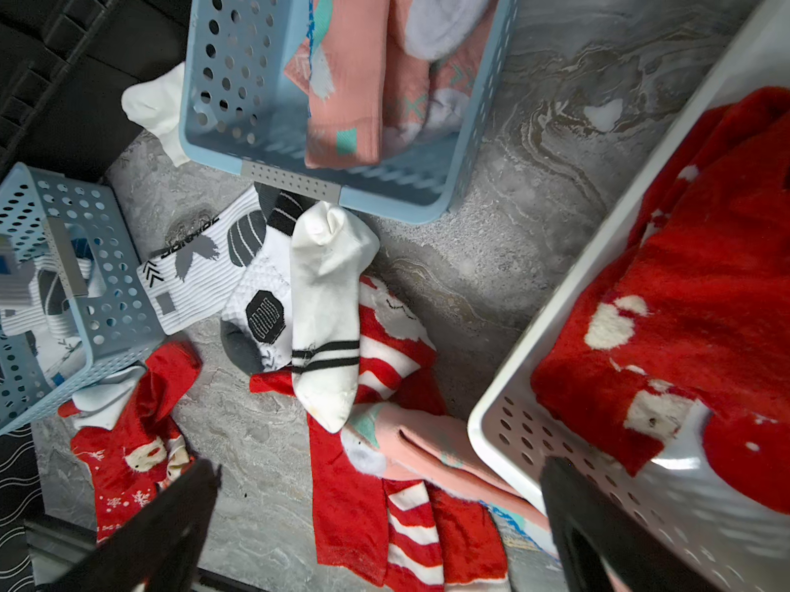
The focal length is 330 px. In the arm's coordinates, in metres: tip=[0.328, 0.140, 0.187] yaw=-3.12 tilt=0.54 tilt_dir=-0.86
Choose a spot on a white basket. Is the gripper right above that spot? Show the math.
White basket: pixel (511, 430)
Spot straight below the gripper: (466, 347)
Error right in the image ≈ 0.034 m
Error up in the image ≈ -0.034 m
Image right, in the arm's axes = (cos(yaw), sin(yaw)) = (cos(-3.12), sin(-3.12)) = (-1.000, -0.022)
Image up, in the arm's axes = (-sin(yaw), cos(yaw)) = (0.022, -1.000)
Move = error right × image right + error up × image up = 0.034 × (-1.000, -0.022) + (-0.034) × (0.022, -1.000) = (-0.035, 0.033) m
Target = tip + move = (0.328, 0.140) + (-0.035, 0.033) = (0.293, 0.173) m
Distance to move = √((-0.035)² + 0.033²) = 0.048 m
Lined up (within 0.02 m)? 0.048 ≥ 0.02, so no
